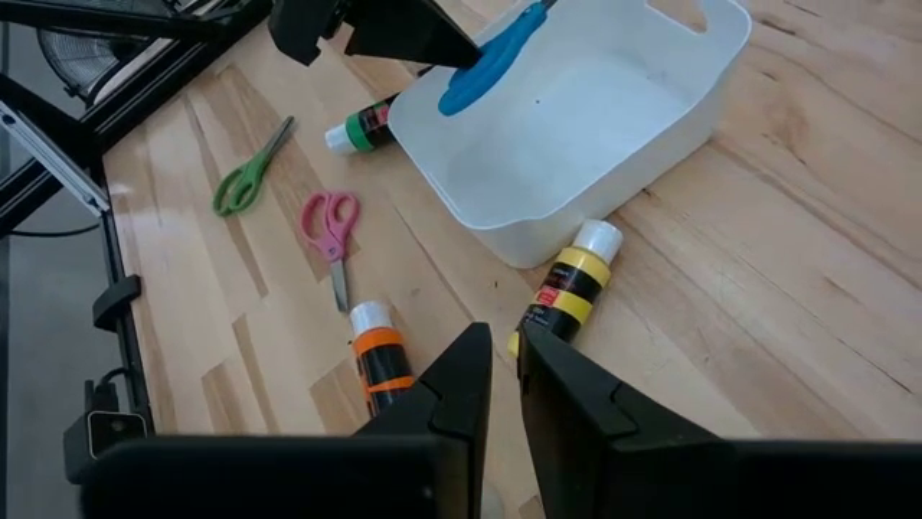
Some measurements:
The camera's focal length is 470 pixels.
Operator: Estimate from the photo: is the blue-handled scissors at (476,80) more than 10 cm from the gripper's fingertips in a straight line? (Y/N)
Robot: Y
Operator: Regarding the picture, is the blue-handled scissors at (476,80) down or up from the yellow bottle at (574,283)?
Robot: up
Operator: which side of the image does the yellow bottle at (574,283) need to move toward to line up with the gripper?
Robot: left
